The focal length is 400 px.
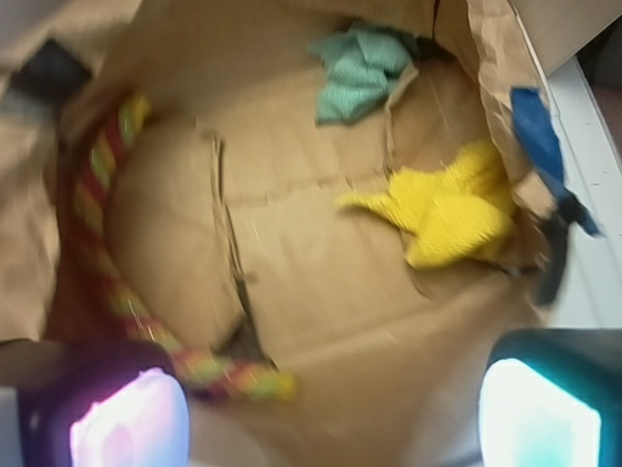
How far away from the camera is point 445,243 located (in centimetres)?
19.7

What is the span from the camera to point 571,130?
0.27 meters

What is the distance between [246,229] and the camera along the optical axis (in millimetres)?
245

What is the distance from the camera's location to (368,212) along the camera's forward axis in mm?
249

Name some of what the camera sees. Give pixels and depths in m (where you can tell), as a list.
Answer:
- brown paper basin (315,292): 0.241 m
- teal rag (360,71): 0.234 m
- braided rope (109,282)
- yellow cloth (452,213): 0.196 m

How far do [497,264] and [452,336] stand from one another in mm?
49

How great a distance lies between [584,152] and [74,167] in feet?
1.08

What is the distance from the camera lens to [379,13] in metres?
0.21

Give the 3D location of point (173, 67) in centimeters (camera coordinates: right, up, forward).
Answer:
(-8.2, 9.9, 23.5)

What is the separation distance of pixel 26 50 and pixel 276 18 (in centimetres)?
13.7

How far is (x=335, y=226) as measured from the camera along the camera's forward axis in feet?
0.81

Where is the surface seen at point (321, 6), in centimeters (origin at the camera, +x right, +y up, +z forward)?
(0.6, 12.7, 21.9)

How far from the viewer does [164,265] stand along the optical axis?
23.9cm

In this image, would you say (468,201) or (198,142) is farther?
(198,142)

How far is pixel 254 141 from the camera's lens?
253mm

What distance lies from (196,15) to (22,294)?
0.16 metres
